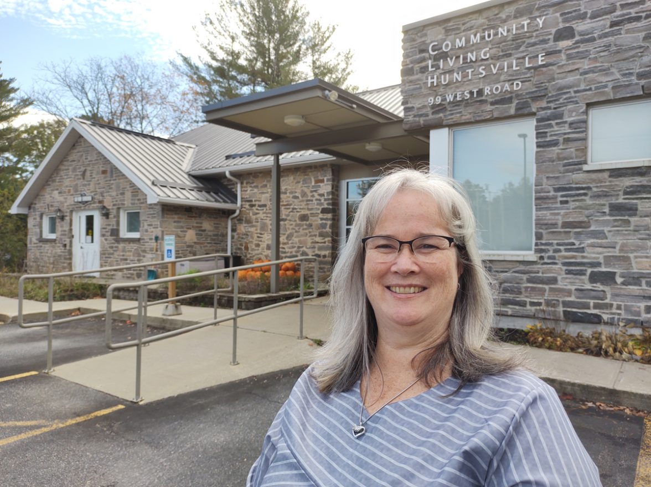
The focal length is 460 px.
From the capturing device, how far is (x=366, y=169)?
10898mm

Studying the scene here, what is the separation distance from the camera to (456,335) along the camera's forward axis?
143 cm

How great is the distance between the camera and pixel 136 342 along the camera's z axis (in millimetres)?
4129

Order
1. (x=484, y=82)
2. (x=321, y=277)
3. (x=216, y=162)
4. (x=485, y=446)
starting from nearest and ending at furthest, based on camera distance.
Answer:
(x=485, y=446) < (x=484, y=82) < (x=321, y=277) < (x=216, y=162)

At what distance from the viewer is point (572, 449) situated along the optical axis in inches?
41.3

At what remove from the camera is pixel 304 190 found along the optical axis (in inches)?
454

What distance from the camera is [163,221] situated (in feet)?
37.9

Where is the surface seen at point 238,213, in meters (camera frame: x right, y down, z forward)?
(-2.41, -0.82, 12.75)

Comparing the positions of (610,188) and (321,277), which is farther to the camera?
(321,277)

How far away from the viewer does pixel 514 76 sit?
6051 mm

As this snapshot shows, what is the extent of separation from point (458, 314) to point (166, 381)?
3.94 m

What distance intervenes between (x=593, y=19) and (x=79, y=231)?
13390mm

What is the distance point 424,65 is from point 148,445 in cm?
604

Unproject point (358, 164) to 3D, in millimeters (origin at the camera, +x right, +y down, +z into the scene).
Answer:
(799, -1882, 10992)

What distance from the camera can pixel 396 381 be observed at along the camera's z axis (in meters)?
1.42

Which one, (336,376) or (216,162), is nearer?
(336,376)

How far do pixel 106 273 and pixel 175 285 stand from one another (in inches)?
203

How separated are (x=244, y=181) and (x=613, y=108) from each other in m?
9.18

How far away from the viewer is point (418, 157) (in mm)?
10141

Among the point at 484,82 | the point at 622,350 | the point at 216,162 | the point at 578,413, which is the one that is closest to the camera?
the point at 578,413

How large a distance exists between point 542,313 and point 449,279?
5049 mm

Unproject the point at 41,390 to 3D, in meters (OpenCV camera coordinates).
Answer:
(-2.77, 1.43, 4.50)
